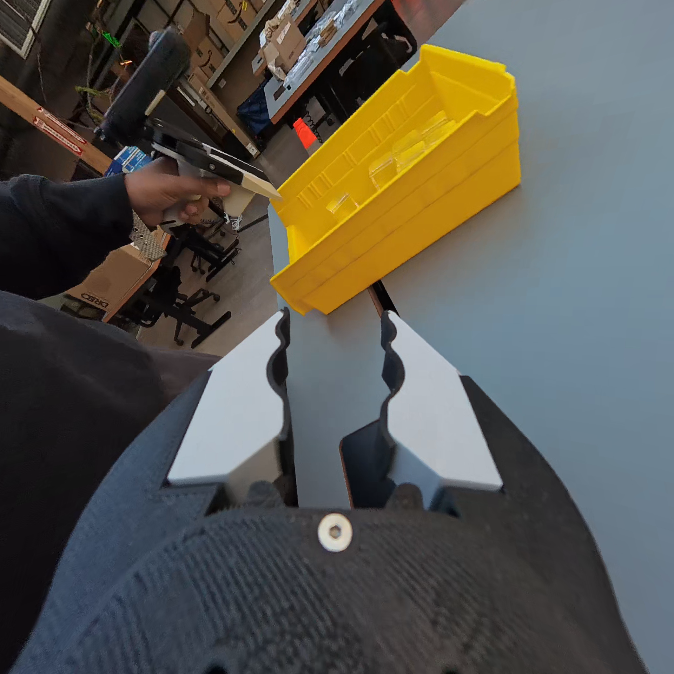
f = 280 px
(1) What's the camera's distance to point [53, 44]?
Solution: I'd say 362.3 centimeters.
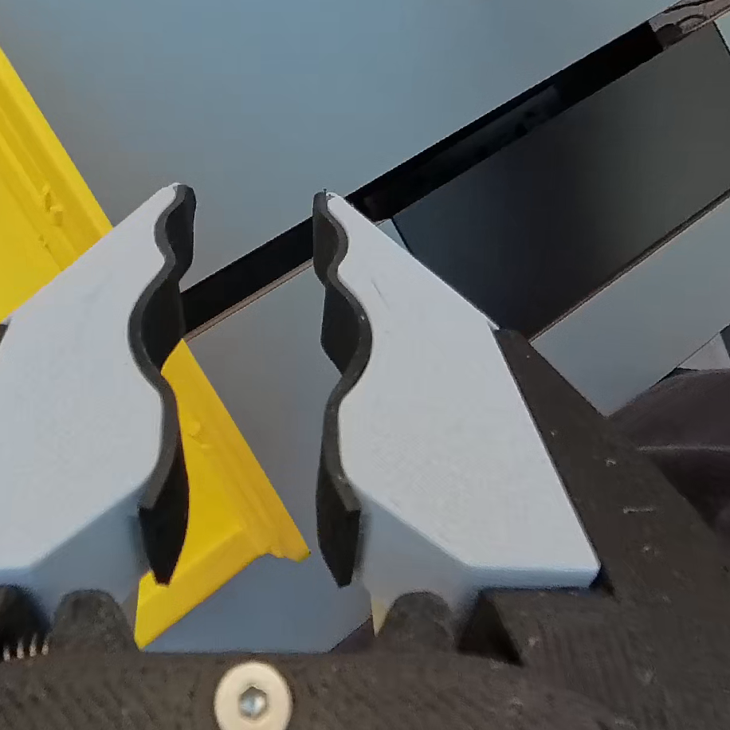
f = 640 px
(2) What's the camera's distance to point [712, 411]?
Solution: I'd say 35.2 centimeters.
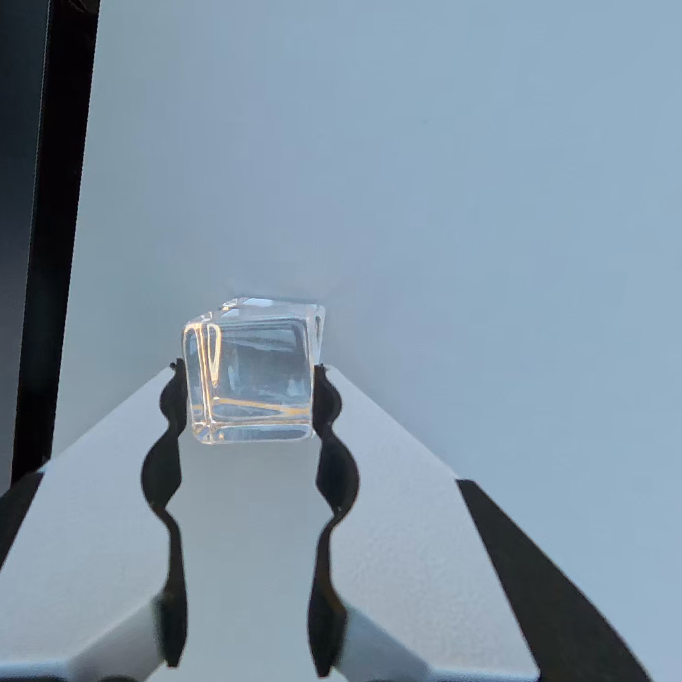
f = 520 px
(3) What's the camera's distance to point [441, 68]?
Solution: I'd say 20.9 centimeters.
